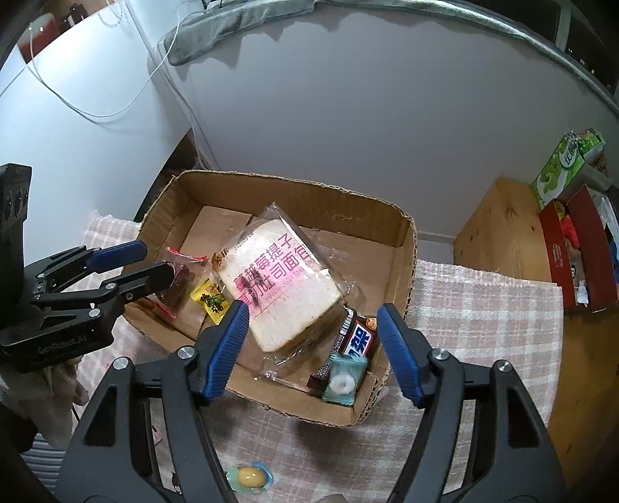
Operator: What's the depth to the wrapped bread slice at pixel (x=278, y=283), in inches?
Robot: 7.3 in.
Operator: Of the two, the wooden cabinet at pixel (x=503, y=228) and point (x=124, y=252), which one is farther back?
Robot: Probably the wooden cabinet at pixel (x=503, y=228).
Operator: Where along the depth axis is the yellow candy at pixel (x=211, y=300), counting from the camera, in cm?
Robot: Estimated at 21.9 cm.
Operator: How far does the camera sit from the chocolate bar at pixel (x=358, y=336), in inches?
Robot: About 6.5 in from the camera.
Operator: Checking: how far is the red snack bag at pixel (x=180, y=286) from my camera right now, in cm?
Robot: Estimated at 22.5 cm.
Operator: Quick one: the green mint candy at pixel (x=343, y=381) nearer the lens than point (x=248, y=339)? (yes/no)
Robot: Yes
